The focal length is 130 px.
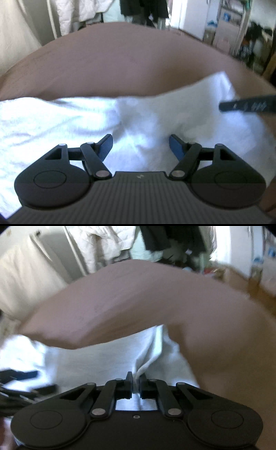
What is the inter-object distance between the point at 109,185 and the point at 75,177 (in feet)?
0.06

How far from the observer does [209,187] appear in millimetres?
45

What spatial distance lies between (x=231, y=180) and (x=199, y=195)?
0.02 meters

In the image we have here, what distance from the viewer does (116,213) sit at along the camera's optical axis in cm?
3.5

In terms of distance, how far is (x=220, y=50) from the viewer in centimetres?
206.6

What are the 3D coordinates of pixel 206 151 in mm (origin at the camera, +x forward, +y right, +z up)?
(89, 53, -34)

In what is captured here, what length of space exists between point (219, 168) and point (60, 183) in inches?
3.30

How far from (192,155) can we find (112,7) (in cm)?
110.1

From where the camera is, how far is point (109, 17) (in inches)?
32.74

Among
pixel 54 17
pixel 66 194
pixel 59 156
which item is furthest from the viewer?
pixel 54 17

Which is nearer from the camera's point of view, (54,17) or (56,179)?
(56,179)

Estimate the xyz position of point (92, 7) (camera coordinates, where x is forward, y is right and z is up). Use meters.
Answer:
(0.696, -0.358, 0.759)

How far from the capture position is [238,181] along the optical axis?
0.140 ft

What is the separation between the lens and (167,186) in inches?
2.00

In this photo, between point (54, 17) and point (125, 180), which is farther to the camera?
point (54, 17)

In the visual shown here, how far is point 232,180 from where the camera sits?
0.05 metres

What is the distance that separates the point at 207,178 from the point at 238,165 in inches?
0.98

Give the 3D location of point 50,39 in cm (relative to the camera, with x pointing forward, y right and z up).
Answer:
(71.5, -70.4, 54.0)

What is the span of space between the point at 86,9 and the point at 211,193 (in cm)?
110.9

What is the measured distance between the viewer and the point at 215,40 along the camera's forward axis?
2074 millimetres

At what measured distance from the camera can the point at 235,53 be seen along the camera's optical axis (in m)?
1.83

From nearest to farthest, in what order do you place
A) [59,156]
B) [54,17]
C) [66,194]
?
[66,194], [59,156], [54,17]

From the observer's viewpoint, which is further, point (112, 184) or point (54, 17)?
point (54, 17)
